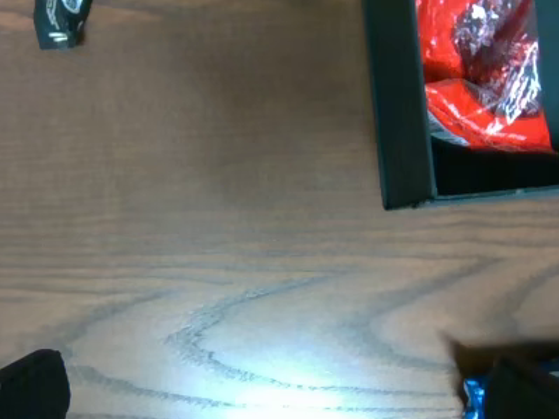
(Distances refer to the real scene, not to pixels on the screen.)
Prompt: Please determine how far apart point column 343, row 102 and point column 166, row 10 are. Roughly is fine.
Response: Estimated: 5 inches.

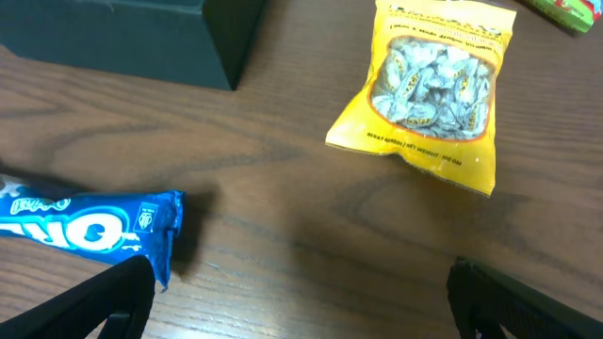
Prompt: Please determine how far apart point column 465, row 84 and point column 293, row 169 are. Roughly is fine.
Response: Estimated: 5 inches.

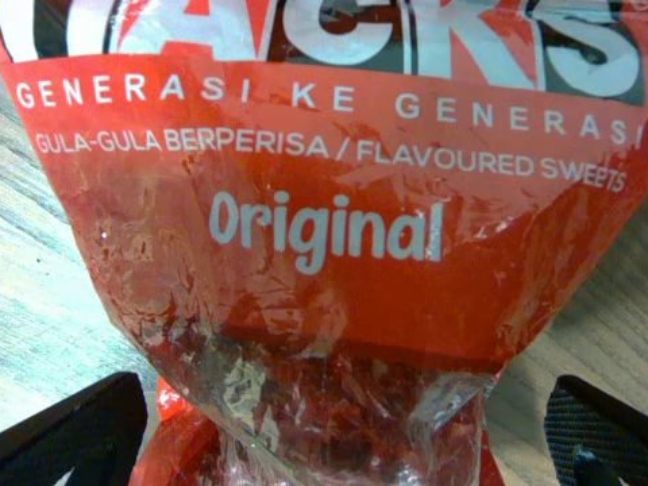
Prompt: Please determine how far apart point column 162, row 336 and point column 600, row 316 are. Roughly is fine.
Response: Estimated: 4 inches.

